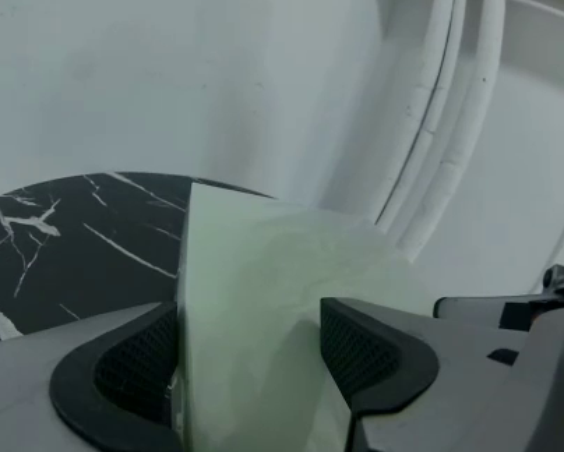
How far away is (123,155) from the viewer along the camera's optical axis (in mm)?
342

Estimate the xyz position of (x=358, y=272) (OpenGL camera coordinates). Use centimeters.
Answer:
(5.5, -3.4, -15.2)

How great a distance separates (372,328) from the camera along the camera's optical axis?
2.69 inches

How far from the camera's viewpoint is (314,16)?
1.522 feet

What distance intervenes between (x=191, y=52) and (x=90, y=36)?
0.205 m

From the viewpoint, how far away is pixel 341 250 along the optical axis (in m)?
0.162

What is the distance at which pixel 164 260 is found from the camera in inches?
8.57

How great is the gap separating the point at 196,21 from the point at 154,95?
184 mm

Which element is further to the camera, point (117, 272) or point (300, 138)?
point (300, 138)

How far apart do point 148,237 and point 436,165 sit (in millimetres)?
806

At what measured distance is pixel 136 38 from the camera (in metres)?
0.235

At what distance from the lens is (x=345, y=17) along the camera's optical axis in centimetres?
54.4

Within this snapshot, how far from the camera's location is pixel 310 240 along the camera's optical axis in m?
0.157

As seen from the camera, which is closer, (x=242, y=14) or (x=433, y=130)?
(x=242, y=14)

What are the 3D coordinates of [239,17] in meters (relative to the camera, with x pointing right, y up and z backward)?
(-0.077, 0.474, -0.339)

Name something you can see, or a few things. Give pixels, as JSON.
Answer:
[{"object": "board", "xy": [268, 303]}]

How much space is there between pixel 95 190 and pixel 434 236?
0.952 m
